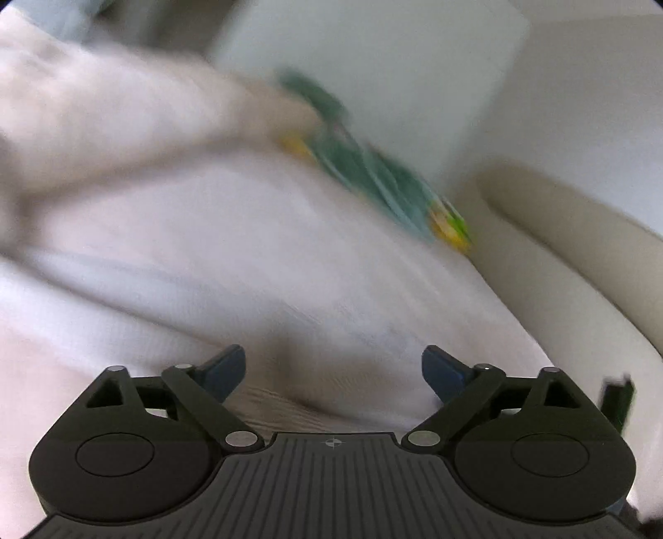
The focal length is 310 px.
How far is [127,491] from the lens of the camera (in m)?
0.04

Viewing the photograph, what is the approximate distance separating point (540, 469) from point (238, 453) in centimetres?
6.2

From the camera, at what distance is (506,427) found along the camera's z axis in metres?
0.06

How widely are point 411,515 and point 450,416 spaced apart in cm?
3.5

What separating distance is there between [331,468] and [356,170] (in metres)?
1.00

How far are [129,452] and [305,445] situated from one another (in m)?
0.04

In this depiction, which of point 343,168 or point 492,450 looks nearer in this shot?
point 492,450

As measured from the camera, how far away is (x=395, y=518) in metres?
0.04

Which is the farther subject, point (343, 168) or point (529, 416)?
point (343, 168)

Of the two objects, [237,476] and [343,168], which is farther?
[343,168]

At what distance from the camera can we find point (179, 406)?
0.233 ft

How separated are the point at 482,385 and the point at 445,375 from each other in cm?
3.5

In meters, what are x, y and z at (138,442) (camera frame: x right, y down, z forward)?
(-0.042, 0.036, 0.049)

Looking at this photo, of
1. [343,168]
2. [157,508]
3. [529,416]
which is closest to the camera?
[157,508]

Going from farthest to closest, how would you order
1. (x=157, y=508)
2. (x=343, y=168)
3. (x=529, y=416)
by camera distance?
(x=343, y=168), (x=529, y=416), (x=157, y=508)

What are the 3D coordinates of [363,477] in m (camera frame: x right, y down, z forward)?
(0.006, 0.037, 0.048)

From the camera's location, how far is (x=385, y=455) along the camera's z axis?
2.17 inches

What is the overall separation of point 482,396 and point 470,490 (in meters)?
0.04

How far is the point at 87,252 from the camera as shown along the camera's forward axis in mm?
194

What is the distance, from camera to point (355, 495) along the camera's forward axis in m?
0.04

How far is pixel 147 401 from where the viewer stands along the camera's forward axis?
0.255 ft

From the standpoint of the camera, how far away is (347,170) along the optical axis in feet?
3.18

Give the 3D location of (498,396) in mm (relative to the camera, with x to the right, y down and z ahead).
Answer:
(49, 35, 77)
